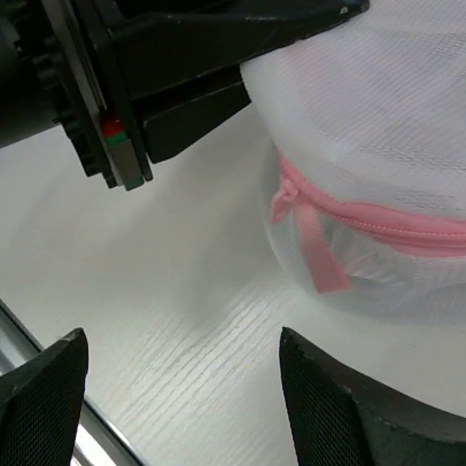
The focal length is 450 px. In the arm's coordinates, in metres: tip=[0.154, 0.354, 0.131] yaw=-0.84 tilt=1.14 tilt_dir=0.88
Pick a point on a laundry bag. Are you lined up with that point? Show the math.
Laundry bag: pixel (410, 117)
Spot straight below the gripper: (247, 360)
Error right in the image ≈ 0.071 m
Error up in the image ≈ 0.053 m
Image right, in the arm's axes = (cos(yaw), sin(yaw)) = (cos(-0.84), sin(-0.84)) = (0.667, -0.745)
Image up, in the arm's axes = (-sin(yaw), cos(yaw)) = (0.745, 0.667)
Move = error right * image right + error up * image up = 0.071 * (0.667, -0.745) + 0.053 * (0.745, 0.667) = (0.087, -0.018) m
New position = tip + move = (0.154, 0.354) + (0.087, -0.018) = (0.241, 0.336) m
Distance to move = sqrt(0.087^2 + (-0.018)^2) = 0.089 m
Lined up (within 0.02 m)? 0.089 >= 0.02, so no
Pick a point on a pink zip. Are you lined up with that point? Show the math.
Pink zip: pixel (412, 234)
Spot straight below the gripper: (247, 360)
Error right in the image ≈ 0.070 m
Error up in the image ≈ 0.023 m
Image right, in the arm's axes = (cos(yaw), sin(yaw)) = (cos(-0.84), sin(-0.84)) = (0.667, -0.745)
Image up, in the arm's axes = (-sin(yaw), cos(yaw)) = (0.745, 0.667)
Move = error right * image right + error up * image up = 0.070 * (0.667, -0.745) + 0.023 * (0.745, 0.667) = (0.064, -0.037) m
New position = tip + move = (0.154, 0.354) + (0.064, -0.037) = (0.218, 0.317) m
Distance to move = sqrt(0.064^2 + (-0.037)^2) = 0.074 m
Lined up (within 0.02 m)? 0.074 >= 0.02, so no
